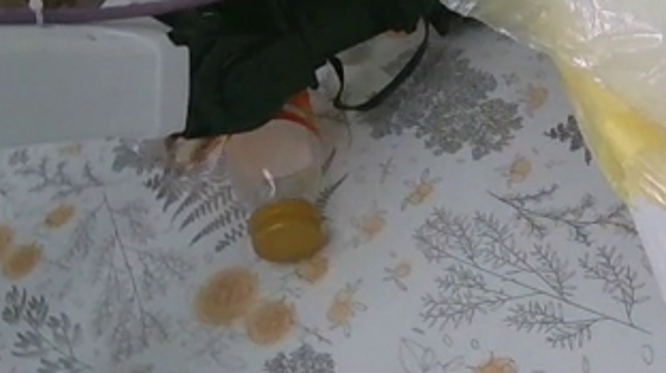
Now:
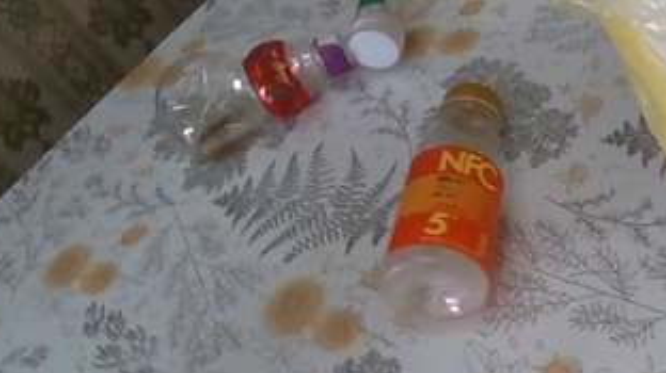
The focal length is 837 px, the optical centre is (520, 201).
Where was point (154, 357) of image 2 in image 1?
[78, 346]
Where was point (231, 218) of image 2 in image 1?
[162, 202]
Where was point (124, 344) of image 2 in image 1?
[46, 332]
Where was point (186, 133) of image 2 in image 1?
hidden
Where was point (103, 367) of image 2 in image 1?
[23, 356]
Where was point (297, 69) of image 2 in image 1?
hidden
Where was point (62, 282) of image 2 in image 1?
out of view
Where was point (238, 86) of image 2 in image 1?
hidden
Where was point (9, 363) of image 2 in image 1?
out of view
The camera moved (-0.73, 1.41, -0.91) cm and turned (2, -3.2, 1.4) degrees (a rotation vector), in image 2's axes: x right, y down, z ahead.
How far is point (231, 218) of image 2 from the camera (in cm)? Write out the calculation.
Match in image 1: (162, 202)
Lens distortion: small
With the camera's turn undone = (162, 202) rotated by (-2, 3.2, -1.4) degrees = (216, 239)
Shift in y = 239 - 218 = 21 px
Pixels from centre = 239 - 201 = 38 px
Depth = (focal length × move down - pixels from centre × move ahead) / shift = (837 × 1.41 - 38 × (-0.91)) / 21 = (1180.17 - (-34.58)) / 21 = 1214.75 / 21 = 57.8 cm
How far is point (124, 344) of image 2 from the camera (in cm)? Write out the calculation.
Match in image 1: (46, 332)
Lens distortion: small
With the camera's turn undone = (46, 332) rotated by (-2, 3.2, -1.4) degrees = (107, 369)
Shift in y = 369 - 344 = 25 px
Pixels from centre = 369 - 201 = 168 px
Depth = (focal length × move down - pixels from centre × move ahead) / shift = (837 × 1.41 - 168 × (-0.91)) / 25 = (1180.17 - (-152.88)) / 25 = 1333.05 / 25 = 53.3 cm
